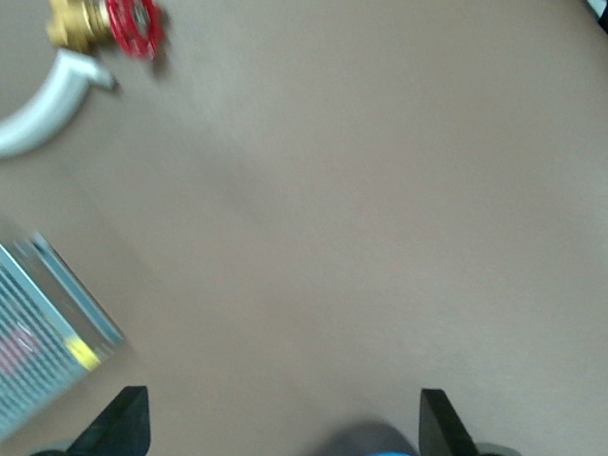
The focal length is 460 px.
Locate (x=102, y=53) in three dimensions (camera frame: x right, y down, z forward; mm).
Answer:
(-144, -125, 333)

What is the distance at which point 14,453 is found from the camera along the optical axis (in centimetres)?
34.5

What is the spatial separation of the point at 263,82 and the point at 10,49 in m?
0.183

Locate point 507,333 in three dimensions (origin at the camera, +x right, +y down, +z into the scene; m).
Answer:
(0.155, 0.080, 0.343)

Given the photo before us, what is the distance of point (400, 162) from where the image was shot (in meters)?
0.337

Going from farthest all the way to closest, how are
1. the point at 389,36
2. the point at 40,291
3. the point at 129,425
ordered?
the point at 389,36
the point at 40,291
the point at 129,425

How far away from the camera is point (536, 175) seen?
338 mm

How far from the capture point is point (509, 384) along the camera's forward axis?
34.4 centimetres

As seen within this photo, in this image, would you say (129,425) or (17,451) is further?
(17,451)

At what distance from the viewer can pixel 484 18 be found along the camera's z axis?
0.333 metres

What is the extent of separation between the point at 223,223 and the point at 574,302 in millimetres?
271

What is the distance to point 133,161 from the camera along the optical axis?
0.337 metres

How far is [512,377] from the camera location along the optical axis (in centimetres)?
34.4

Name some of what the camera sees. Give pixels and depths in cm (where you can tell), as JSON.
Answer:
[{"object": "mesh box", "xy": [7, 347]}, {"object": "red valve", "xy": [129, 12], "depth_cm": 29.2}]

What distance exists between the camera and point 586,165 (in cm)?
33.7

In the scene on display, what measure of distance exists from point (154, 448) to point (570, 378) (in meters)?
0.323

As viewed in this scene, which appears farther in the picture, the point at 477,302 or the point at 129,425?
the point at 477,302

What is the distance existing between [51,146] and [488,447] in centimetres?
39.9
